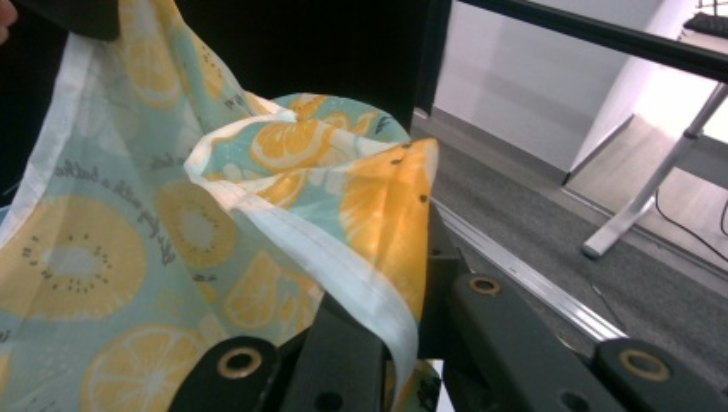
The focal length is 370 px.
Depth reading at the surface at 677,117? Use m. Just the number.
Answer:
2.05
How far away does the surface at 390,366 sit from the point where this was shot? Use m. Just the number.
Answer:
0.06
camera to the surface at 466,160 distance pls
Use m. Just the number.
Answer:
1.78
Looking at this photo, what's the depth of the surface at 455,105? Use m. Just the number.
Answer:
1.89
Is the surface at 648,266 out past 3 m from the camera?
Answer:
No.
Guess how far the surface at 407,107 is from the lens. Use m. Just the number.
Answer:
1.48
